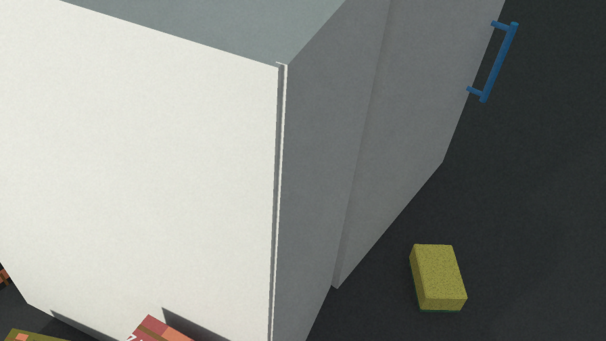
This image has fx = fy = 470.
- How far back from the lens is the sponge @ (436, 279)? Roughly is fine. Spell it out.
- six hundred sixty-nine millimetres
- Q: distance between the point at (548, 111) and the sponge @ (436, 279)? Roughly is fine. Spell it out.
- five hundred ninety-five millimetres
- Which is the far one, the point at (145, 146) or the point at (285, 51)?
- the point at (145, 146)
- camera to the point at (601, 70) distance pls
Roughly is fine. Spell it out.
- one thousand one hundred ninety-eight millimetres
